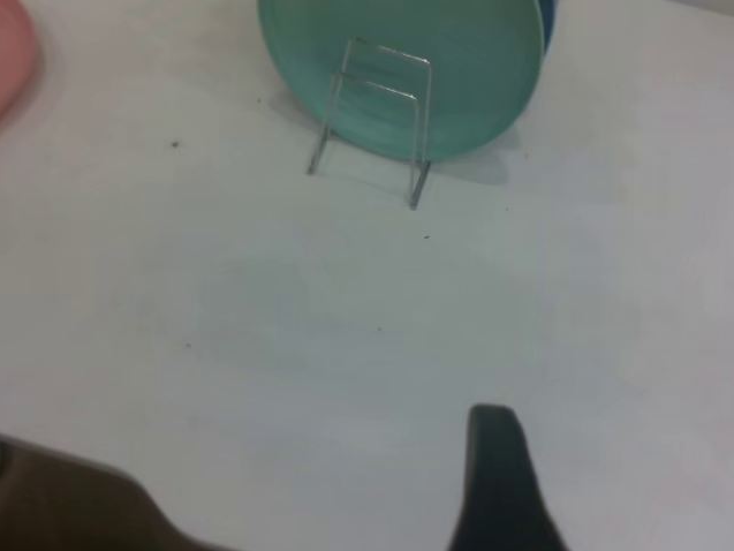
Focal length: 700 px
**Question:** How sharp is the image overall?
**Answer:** The image is somewhat soft, and the gripper fingers near the camera are blurry.

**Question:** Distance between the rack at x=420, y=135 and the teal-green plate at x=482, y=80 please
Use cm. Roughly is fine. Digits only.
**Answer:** 7

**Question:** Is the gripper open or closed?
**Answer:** The gripper is open, with its fingers spread well apart.

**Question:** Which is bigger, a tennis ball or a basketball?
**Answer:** A basketball

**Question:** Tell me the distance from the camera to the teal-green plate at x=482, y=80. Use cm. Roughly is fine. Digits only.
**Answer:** 50

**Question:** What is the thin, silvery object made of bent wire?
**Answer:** It is a wire rack.

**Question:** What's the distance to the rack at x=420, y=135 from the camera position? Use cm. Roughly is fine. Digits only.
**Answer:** 55

